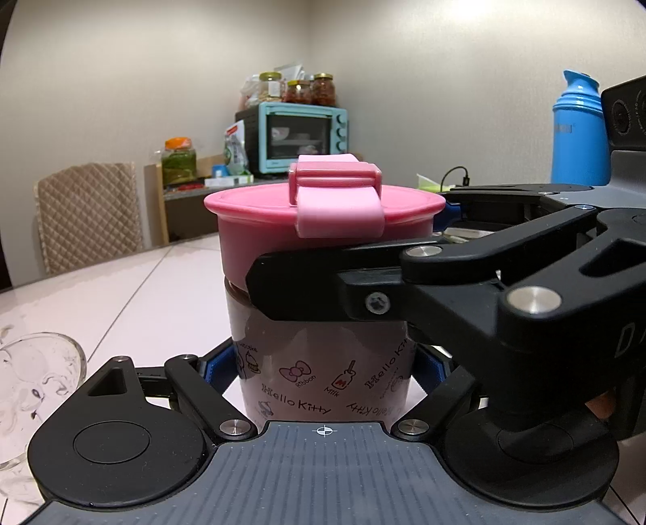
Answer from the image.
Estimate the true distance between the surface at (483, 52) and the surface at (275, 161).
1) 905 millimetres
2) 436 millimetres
1) 905 millimetres
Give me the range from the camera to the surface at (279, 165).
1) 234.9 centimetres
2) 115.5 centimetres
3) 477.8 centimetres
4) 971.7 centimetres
2) 115.5 centimetres
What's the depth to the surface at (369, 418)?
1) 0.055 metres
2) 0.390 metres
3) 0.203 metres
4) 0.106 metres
4) 0.106 metres
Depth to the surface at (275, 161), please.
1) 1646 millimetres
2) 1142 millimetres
2) 1142 millimetres
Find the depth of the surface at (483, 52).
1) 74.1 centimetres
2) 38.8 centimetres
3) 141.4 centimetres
1) 74.1 centimetres
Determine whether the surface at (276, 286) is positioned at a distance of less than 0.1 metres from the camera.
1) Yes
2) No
1) Yes
